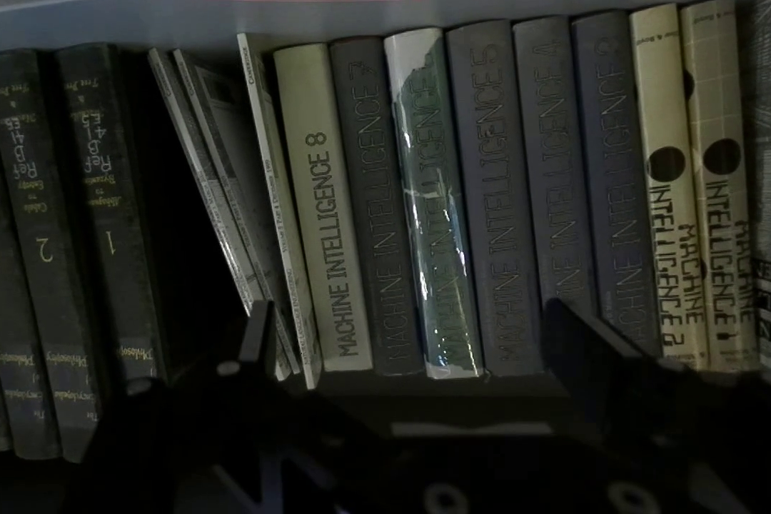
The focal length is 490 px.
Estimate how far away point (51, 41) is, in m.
0.30
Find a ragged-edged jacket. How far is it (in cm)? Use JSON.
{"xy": [432, 208], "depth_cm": 35.4}
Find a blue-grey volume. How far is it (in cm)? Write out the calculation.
Location: (615, 179)
Edges: (588, 187), (645, 182)
Apparent size = sqrt((645 - 588)^2 + (187 - 182)^2) = 57 px
Physical size: about 3.7 cm
Distance from the camera = focal length * physical size / apparent size = 490 * 3.7 / 57 = 31.8 cm
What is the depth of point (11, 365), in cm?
35.9
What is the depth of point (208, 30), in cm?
30.6
